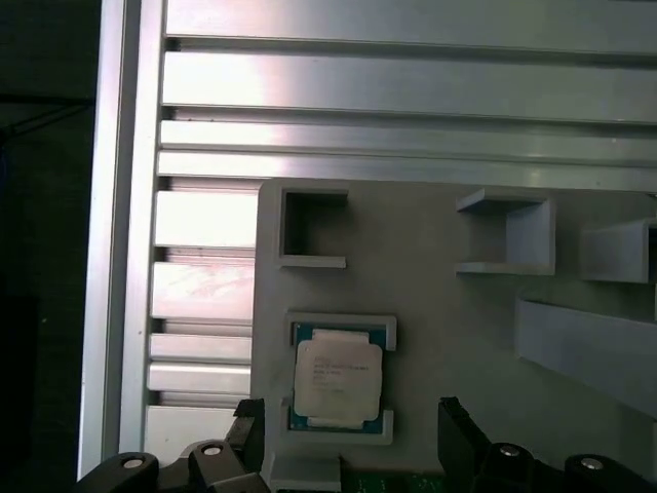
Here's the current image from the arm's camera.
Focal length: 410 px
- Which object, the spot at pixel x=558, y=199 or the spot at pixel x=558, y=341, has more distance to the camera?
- The spot at pixel x=558, y=199
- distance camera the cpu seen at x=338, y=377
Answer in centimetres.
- 20.4 centimeters
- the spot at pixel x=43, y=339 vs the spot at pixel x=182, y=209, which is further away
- The spot at pixel x=43, y=339
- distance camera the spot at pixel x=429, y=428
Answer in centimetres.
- 21.8 centimeters
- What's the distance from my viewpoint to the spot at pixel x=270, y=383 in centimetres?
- 21.8 centimeters
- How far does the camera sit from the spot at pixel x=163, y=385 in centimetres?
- 22.6 centimeters
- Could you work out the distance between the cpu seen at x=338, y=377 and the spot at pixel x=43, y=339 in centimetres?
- 115.8 centimeters
